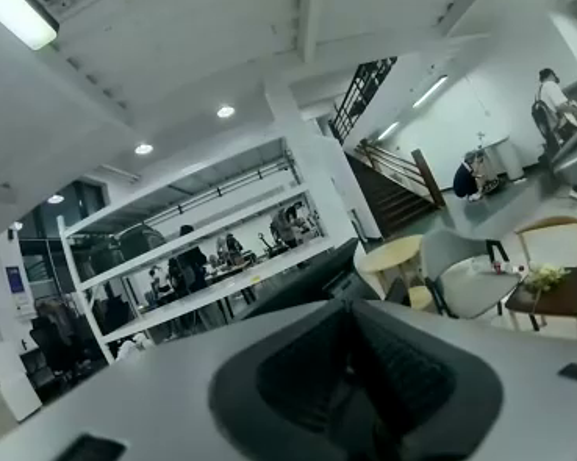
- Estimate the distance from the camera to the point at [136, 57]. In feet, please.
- Seen from the camera, the point at [136, 57] lies at a depth of 4.9 ft.
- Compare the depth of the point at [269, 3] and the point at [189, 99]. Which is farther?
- Of the point at [269, 3] and the point at [189, 99], the more distant from the viewpoint is the point at [189, 99].
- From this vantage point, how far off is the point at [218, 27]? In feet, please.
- From the viewpoint of this photo, the point at [218, 27] is 5.0 ft away.
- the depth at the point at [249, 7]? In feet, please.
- The distance between the lens and the point at [249, 7] is 4.6 ft.
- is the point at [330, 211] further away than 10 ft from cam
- no
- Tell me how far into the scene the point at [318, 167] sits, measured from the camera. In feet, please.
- The point at [318, 167] has a depth from the camera of 6.8 ft.
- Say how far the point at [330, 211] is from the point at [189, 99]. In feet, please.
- The segment joining the point at [330, 211] and the point at [189, 99] has a length of 6.0 ft.
